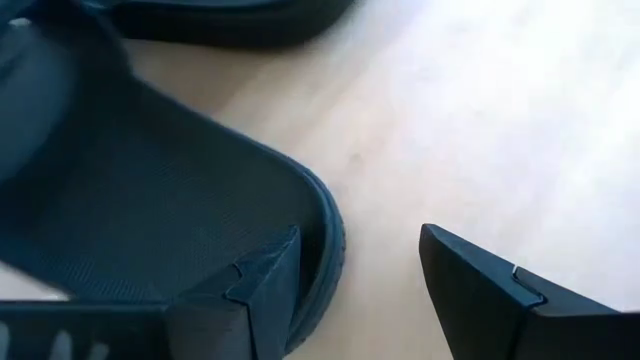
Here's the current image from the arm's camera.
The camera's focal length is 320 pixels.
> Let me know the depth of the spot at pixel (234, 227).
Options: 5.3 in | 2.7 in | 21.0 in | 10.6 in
5.3 in
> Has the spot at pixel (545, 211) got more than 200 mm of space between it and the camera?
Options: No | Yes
No
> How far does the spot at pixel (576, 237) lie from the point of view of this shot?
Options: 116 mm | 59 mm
116 mm
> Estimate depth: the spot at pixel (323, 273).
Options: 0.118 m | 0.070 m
0.118 m
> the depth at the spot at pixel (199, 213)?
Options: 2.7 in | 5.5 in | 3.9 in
5.5 in
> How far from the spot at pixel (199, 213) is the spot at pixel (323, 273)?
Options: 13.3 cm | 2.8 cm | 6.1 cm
6.1 cm
